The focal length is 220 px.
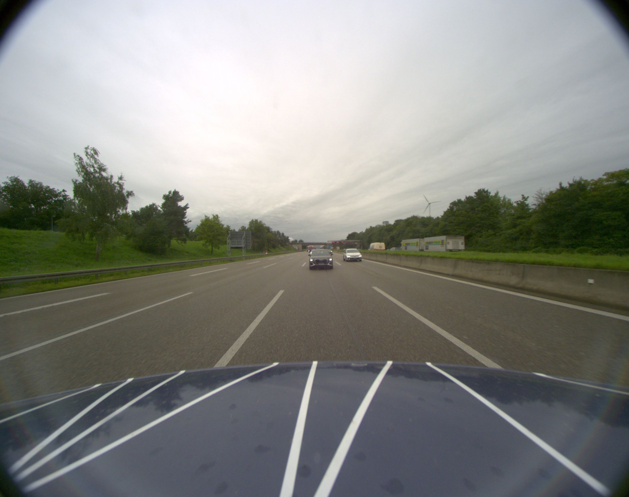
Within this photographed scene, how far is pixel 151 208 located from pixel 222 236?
2754 centimetres

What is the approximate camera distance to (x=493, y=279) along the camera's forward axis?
27.4 ft

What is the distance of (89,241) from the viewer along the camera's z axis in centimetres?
2802

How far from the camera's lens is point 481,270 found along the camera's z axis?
897 centimetres

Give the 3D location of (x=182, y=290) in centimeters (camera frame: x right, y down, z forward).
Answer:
(-596, 176, 989)

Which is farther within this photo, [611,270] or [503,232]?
[503,232]

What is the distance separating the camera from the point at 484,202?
53.7 meters

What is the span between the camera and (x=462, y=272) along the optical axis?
10109 millimetres

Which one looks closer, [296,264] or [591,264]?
[591,264]

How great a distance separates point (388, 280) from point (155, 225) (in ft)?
119

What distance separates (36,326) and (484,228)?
66.8 metres

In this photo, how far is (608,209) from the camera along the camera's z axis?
93.6 ft

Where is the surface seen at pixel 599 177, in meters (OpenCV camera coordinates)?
(40.12, -10.33, 31.23)

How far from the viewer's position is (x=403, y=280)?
34.5ft

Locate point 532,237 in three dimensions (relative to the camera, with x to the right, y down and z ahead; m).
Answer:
(36.64, -2.30, 37.27)

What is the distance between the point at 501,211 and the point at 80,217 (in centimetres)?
7473

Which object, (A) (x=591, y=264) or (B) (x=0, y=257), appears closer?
(A) (x=591, y=264)

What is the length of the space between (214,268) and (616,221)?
46.9 metres

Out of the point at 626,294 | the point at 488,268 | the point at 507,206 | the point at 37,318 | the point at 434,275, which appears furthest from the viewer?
the point at 507,206

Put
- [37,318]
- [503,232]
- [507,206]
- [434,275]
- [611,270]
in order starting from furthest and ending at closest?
[507,206], [503,232], [434,275], [37,318], [611,270]

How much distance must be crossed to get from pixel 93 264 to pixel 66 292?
1601 centimetres

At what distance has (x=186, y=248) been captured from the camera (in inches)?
1778

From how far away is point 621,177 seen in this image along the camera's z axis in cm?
2925
